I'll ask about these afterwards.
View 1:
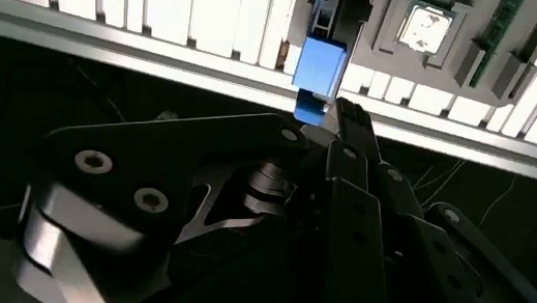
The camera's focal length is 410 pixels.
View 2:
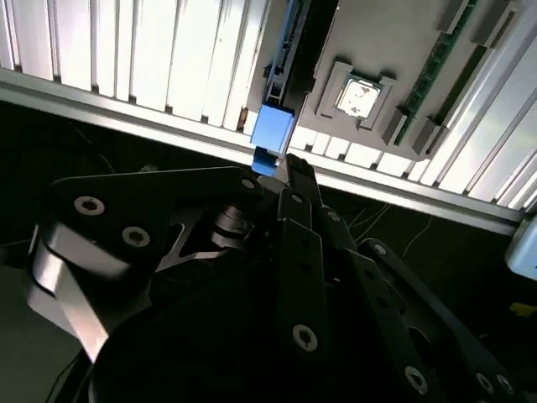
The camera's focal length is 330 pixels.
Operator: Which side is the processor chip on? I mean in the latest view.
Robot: right
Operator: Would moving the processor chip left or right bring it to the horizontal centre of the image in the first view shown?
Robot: left
